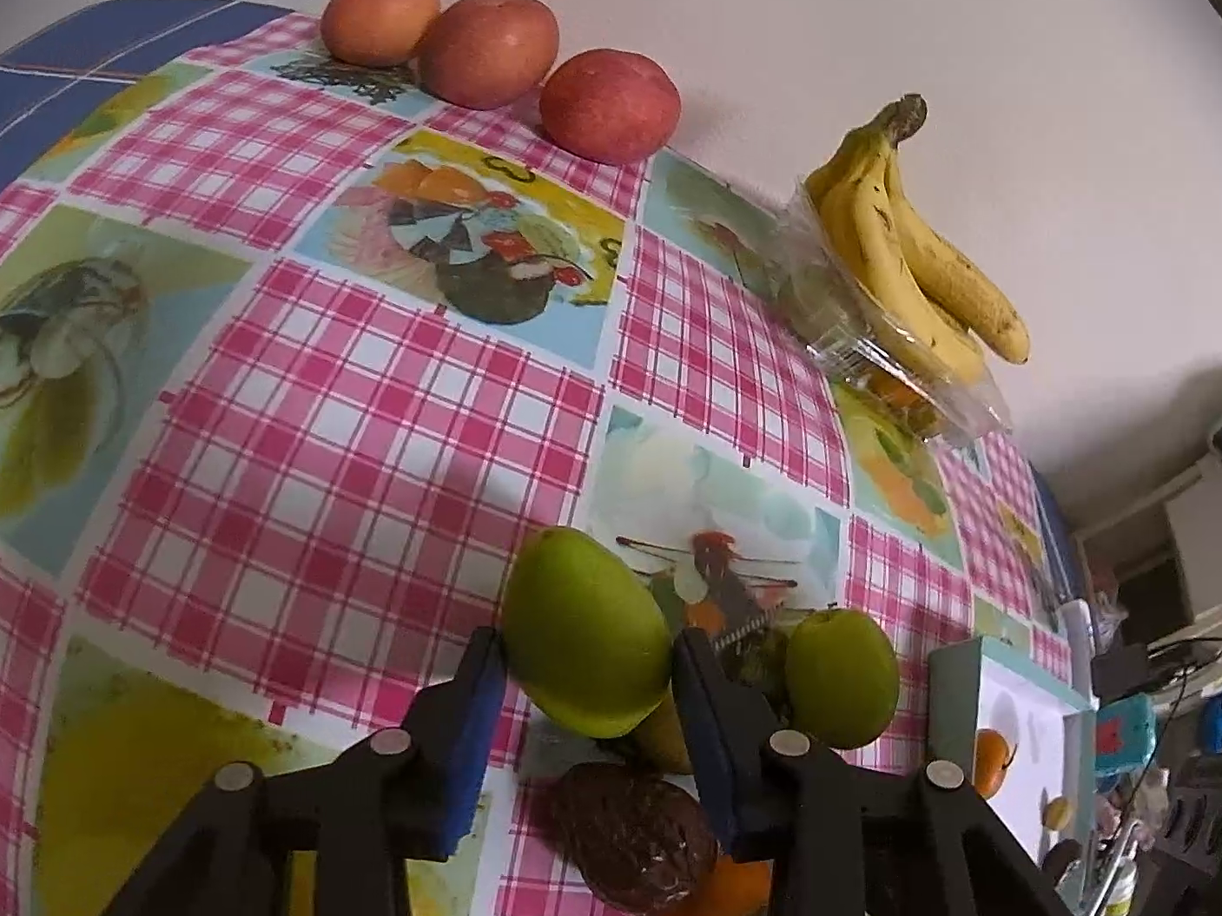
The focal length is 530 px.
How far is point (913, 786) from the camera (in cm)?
6.5
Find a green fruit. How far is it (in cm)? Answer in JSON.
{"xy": [584, 632], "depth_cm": 10.4}
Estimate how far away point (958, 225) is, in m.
0.299
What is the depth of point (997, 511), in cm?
34.1
